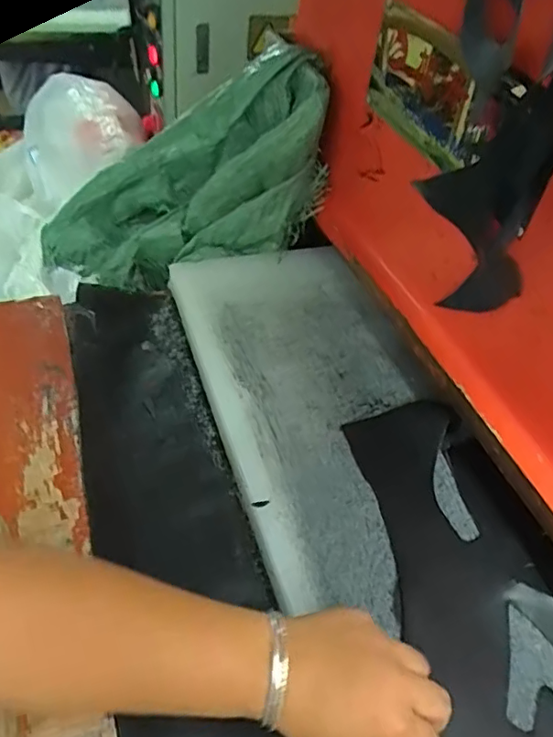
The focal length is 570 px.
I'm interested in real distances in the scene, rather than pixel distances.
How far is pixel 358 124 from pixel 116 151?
0.573 m

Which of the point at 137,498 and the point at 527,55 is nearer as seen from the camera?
the point at 527,55

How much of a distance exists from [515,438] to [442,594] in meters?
0.145

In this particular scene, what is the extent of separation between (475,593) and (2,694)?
0.348 meters

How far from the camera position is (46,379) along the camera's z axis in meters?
0.572

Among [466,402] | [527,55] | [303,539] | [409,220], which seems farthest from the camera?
[409,220]

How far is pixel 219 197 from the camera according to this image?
695mm

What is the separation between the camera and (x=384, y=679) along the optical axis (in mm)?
336

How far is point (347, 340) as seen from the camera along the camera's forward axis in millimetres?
661

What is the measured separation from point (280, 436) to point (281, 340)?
0.135m

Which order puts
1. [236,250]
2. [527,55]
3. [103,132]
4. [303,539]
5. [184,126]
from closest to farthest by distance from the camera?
[527,55]
[303,539]
[184,126]
[236,250]
[103,132]

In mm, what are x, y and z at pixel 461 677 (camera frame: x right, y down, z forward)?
(137, 229, 424)

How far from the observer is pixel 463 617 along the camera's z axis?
45.1 cm

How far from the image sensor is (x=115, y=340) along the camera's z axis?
638 millimetres

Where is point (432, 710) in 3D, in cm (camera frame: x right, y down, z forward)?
(9.4, 20.6, 34.6)

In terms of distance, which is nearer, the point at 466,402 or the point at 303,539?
the point at 303,539

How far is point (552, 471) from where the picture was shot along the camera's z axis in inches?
18.42

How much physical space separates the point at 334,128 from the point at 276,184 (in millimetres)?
100

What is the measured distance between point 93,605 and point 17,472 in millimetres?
245

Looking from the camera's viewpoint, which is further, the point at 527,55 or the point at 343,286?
the point at 343,286

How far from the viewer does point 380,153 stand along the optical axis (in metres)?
0.632

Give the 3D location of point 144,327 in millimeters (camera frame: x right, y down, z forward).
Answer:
(-153, -47, 664)

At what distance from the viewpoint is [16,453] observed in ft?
1.716
